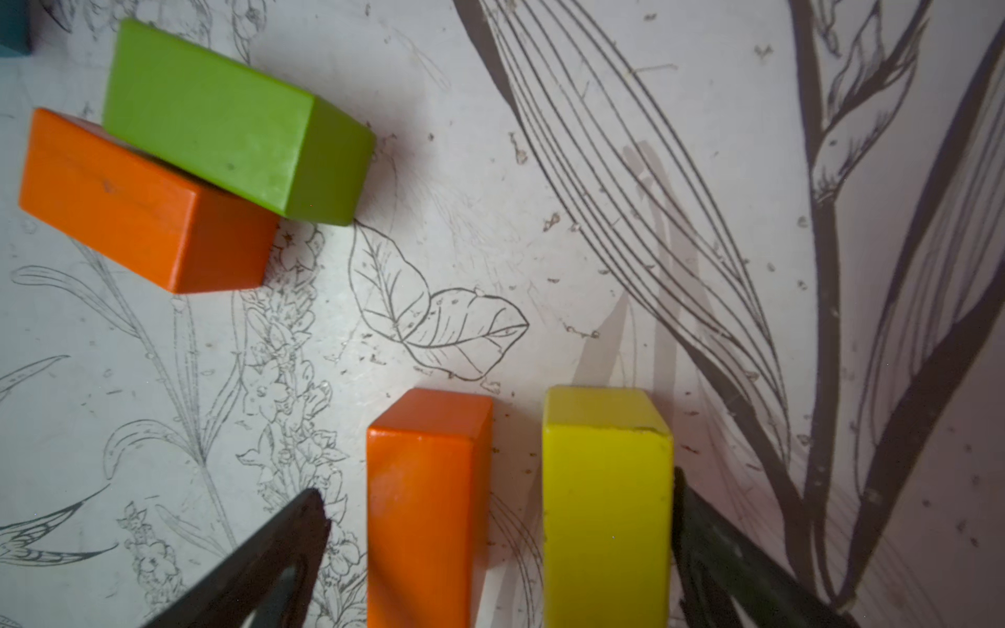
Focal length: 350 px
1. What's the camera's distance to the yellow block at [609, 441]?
0.082 metres.
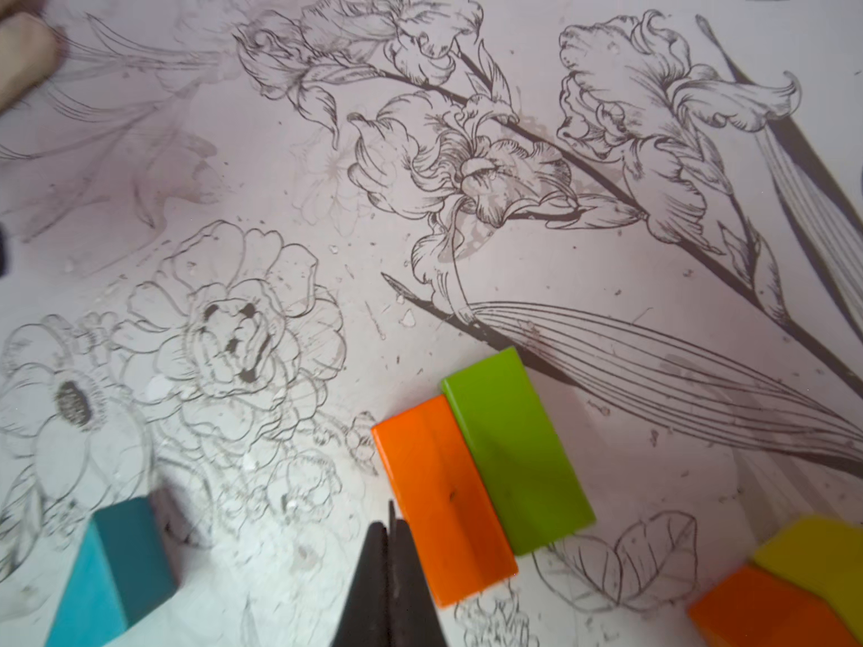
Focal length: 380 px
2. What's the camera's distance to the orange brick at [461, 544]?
0.127 metres.
